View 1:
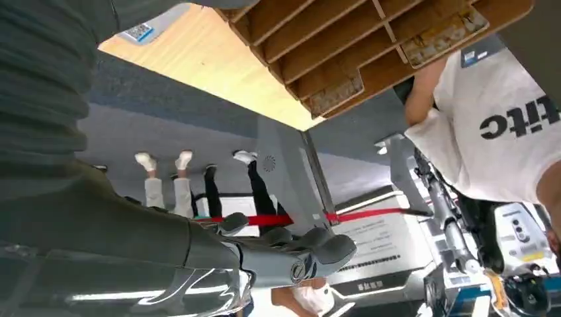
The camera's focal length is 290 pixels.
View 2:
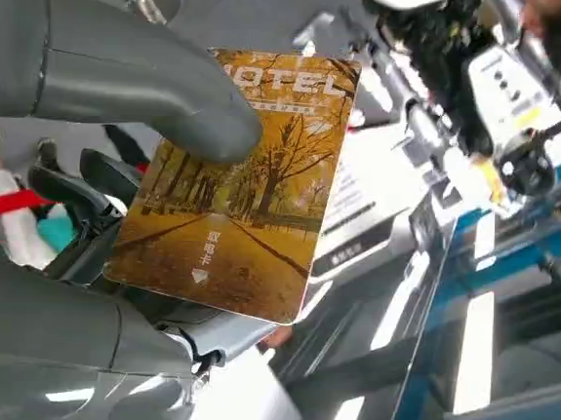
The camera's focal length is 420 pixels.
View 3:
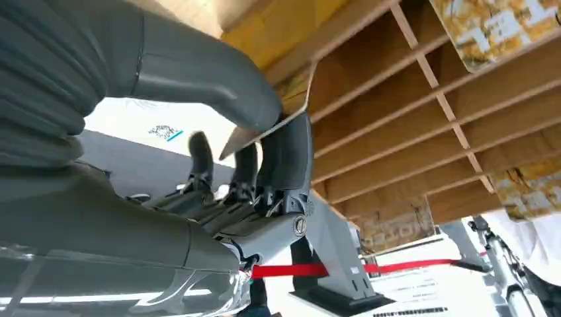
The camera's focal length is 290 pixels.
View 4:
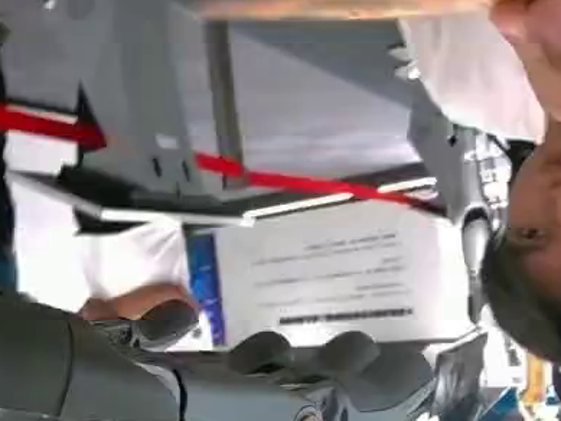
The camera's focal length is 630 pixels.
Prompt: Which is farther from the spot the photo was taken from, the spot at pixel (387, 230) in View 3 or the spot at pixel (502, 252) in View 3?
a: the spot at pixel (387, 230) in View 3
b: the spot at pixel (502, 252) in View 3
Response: b

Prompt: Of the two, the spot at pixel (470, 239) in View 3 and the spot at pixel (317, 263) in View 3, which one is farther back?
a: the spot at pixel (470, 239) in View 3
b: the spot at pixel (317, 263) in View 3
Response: a

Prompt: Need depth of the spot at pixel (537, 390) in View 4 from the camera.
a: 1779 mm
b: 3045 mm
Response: a

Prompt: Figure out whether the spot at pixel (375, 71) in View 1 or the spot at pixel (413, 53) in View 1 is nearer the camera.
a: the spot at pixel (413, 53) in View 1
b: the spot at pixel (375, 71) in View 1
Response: a

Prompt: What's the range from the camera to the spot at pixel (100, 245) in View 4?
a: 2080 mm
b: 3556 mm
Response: a

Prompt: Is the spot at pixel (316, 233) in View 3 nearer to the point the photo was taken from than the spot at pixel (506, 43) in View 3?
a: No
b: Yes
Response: a

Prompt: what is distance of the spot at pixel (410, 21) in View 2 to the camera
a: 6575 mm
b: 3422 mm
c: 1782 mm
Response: c

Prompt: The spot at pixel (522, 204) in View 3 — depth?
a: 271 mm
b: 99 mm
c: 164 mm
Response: c

